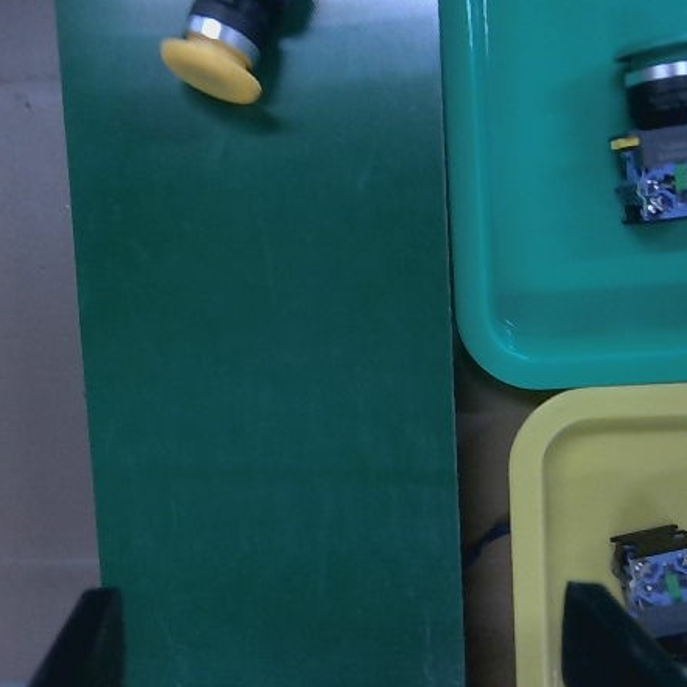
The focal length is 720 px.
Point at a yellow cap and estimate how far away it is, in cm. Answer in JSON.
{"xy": [212, 66], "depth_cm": 25.6}
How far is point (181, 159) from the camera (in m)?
0.280
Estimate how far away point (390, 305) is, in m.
0.279
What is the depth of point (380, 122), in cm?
27.2
